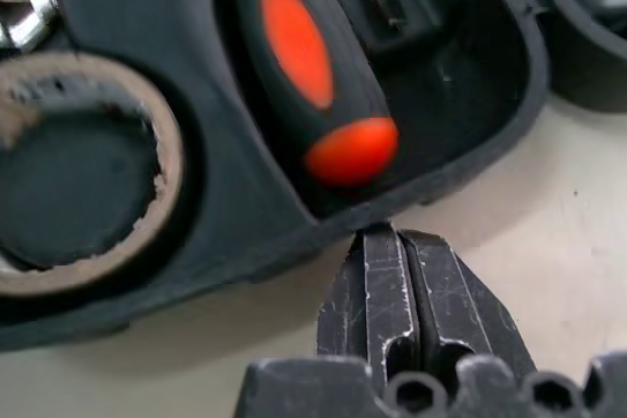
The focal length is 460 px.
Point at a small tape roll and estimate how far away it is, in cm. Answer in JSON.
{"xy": [19, 113], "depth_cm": 10.3}
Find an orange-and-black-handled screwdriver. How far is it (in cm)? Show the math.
Position in the image: (314, 72)
Endpoints: (263, 83), (356, 38)
Apparent size = sqrt((356 - 263)^2 + (83 - 38)^2) = 103 px
Physical size: about 2.5 cm
Distance from the camera = focal length * physical size / apparent size = 460 * 2.5 / 103 = 11.2 cm
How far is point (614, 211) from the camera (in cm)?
12.6
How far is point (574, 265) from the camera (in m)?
0.120
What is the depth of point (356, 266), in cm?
8.2
